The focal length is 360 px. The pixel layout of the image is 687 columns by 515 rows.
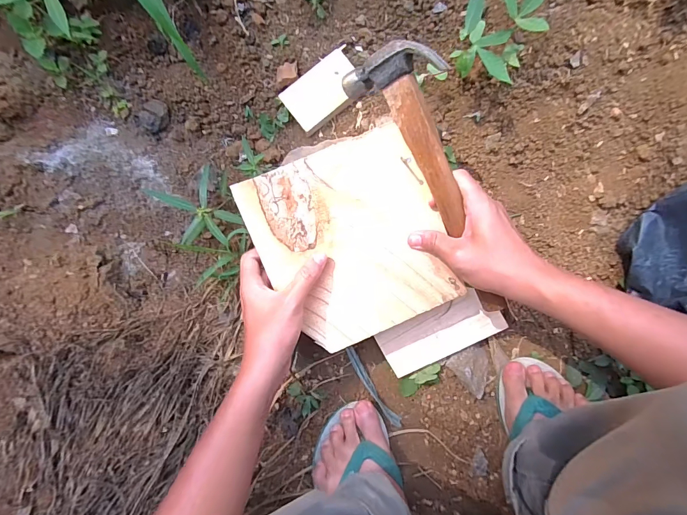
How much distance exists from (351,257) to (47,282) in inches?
14.00

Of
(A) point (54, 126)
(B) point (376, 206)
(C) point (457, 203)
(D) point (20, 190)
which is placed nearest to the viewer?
(C) point (457, 203)

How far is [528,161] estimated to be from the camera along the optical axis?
16.70 inches

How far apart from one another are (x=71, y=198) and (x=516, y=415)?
0.623 metres

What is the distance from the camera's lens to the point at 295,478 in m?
0.484

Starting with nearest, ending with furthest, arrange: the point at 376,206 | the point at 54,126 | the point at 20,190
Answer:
the point at 376,206, the point at 20,190, the point at 54,126

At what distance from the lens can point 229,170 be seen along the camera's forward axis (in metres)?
0.520

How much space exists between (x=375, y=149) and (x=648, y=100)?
30.1 centimetres

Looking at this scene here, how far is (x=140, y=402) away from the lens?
445 millimetres

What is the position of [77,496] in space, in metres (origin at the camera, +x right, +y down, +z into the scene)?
(-0.296, 0.268, 0.420)

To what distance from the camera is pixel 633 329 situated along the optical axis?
269mm

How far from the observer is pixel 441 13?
1.442 feet

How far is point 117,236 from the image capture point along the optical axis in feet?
1.612

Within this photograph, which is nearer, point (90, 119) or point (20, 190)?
point (20, 190)

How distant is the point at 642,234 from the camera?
0.401m

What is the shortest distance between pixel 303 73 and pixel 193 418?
1.540ft

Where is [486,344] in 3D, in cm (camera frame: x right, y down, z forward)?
(19.5, 11.9, 48.3)

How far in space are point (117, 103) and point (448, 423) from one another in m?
0.623

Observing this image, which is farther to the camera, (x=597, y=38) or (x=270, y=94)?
(x=270, y=94)

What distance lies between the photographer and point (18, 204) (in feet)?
1.496

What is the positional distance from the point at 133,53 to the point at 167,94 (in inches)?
3.36

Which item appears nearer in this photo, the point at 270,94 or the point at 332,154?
the point at 332,154

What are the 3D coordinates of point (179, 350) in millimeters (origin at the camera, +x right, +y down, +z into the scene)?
(-207, 118, 471)
